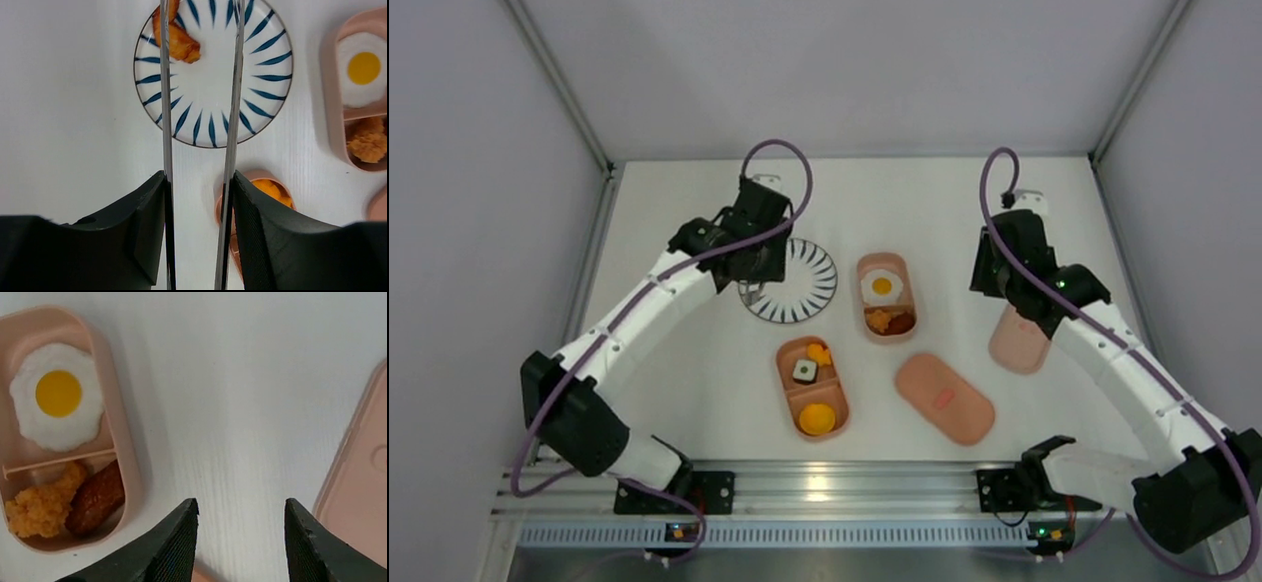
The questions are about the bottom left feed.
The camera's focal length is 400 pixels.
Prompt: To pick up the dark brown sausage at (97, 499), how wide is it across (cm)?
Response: My estimate is 3.3 centimetres.

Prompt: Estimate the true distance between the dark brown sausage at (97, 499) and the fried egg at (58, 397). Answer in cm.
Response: Best guess: 9.5 centimetres.

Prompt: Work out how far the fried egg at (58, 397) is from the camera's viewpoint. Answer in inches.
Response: Estimated at 13.2 inches.

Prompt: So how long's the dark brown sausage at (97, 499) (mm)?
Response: My estimate is 63 millimetres.

